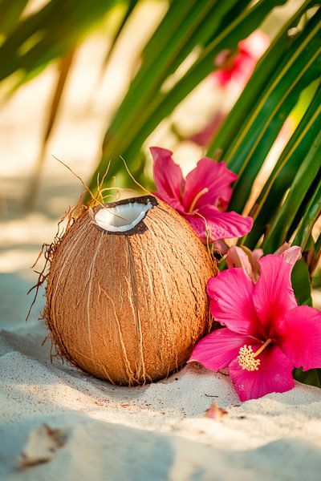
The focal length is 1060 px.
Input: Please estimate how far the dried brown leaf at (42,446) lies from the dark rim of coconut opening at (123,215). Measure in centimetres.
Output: It comes to 20.2 cm.
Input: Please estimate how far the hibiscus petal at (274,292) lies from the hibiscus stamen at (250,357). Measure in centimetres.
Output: It comes to 4.9 cm.
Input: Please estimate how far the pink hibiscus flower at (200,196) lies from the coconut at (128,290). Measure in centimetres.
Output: It comes to 12.1 cm.
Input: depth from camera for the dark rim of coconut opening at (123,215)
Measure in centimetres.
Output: Around 76.1 cm.
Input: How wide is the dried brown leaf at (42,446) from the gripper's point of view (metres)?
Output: Probably around 0.020 m.
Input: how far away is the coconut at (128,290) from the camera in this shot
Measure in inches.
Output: That's 28.3 in.
